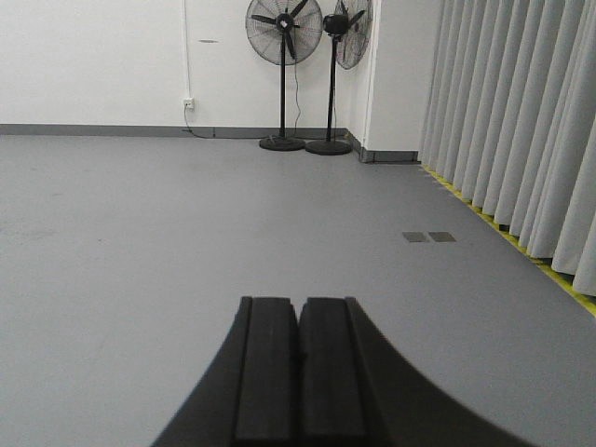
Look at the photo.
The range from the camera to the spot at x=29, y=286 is 5.9 ft.
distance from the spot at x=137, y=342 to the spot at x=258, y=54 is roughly 9.1 ft
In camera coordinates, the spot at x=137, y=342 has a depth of 4.9 ft.
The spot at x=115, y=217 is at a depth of 7.9 ft.
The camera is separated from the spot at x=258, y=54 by 12.2 ft.
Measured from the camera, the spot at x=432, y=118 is 10.2 ft away.
